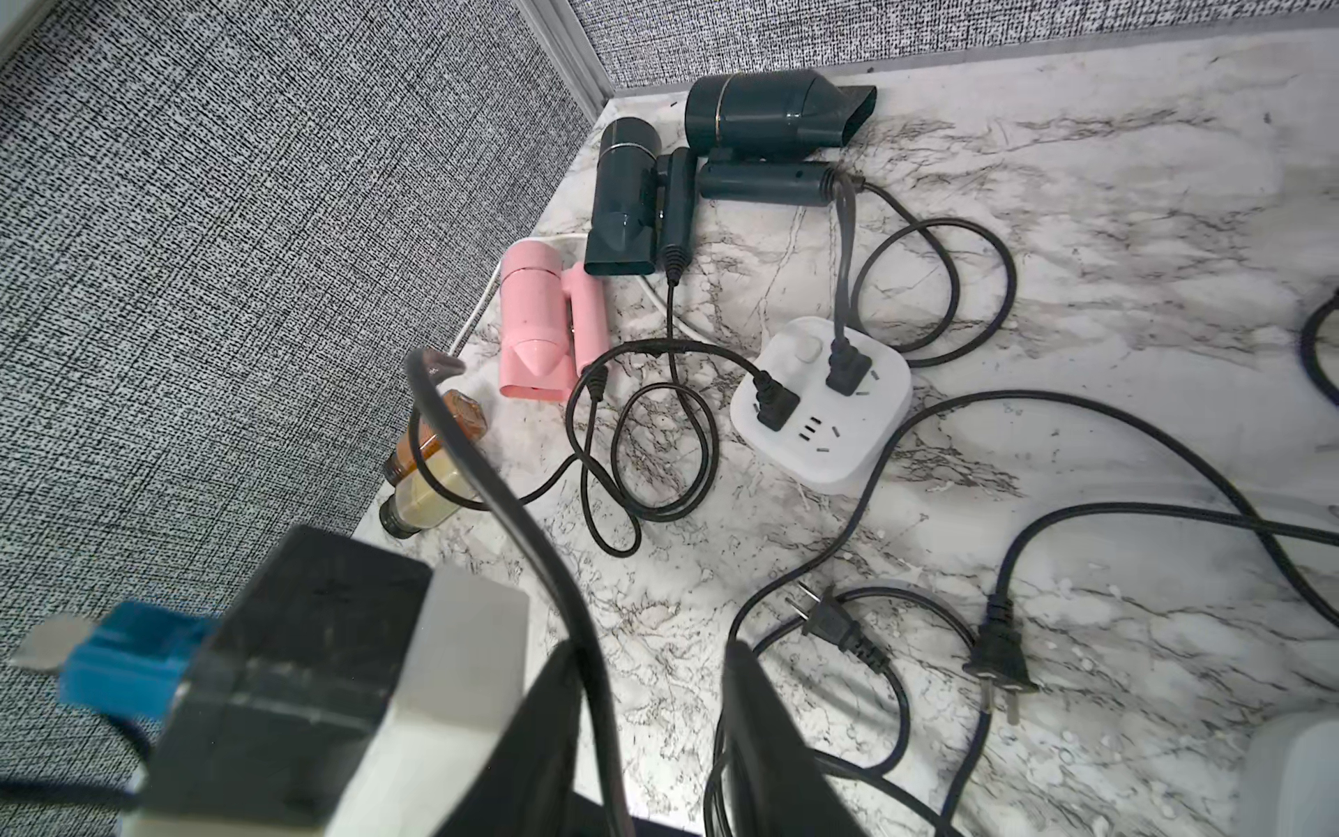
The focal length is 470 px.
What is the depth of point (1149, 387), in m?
0.26
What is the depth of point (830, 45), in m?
0.49
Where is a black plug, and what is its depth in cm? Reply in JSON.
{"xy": [848, 364], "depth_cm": 28.5}
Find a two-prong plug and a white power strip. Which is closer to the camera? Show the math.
Two-prong plug: at (997, 664), depth ≈ 22.7 cm
White power strip: at (825, 448), depth ≈ 30.0 cm
Compare the depths: 22.7 < 30.0
Closer to the camera: two-prong plug
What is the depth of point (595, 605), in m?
0.36
